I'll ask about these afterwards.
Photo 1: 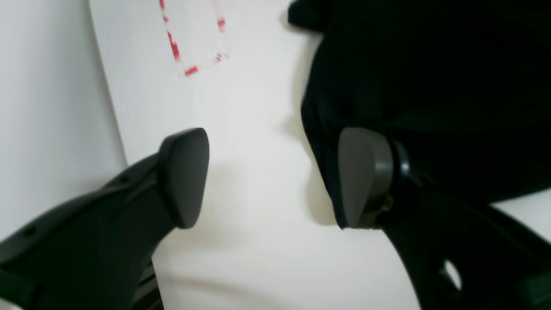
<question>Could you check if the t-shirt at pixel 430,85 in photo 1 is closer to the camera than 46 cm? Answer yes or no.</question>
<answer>yes</answer>
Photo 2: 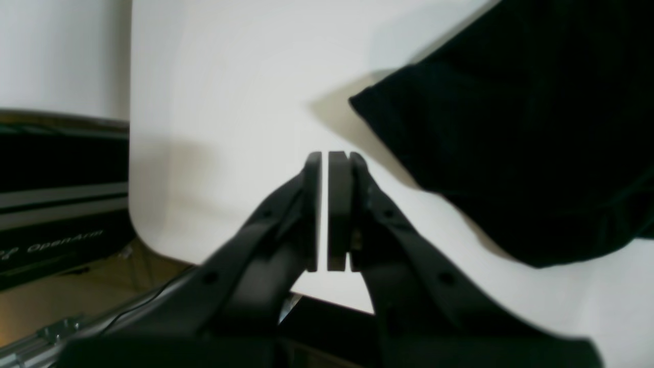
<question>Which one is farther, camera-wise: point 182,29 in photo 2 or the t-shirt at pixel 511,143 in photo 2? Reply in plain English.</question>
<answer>Comparing point 182,29 in photo 2 with the t-shirt at pixel 511,143 in photo 2, the object at greater depth is point 182,29 in photo 2.</answer>
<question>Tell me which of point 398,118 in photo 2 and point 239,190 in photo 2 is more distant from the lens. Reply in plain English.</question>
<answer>Between point 398,118 in photo 2 and point 239,190 in photo 2, the more distant from the lens is point 239,190 in photo 2.</answer>
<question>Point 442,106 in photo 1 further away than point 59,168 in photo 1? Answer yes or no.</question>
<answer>no</answer>
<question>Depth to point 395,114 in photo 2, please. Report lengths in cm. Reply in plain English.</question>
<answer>The camera is separated from point 395,114 in photo 2 by 19.1 cm.</answer>
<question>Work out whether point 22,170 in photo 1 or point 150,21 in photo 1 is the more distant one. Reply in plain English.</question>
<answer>Given point 22,170 in photo 1 and point 150,21 in photo 1, the farther one from the lens is point 22,170 in photo 1.</answer>
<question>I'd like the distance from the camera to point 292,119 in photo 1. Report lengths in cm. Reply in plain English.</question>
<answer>The z-distance from the camera to point 292,119 in photo 1 is 23.9 cm.</answer>
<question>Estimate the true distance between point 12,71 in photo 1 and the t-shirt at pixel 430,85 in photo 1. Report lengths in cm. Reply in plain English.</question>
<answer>The direct distance between point 12,71 in photo 1 and the t-shirt at pixel 430,85 in photo 1 works out to 62.4 cm.</answer>
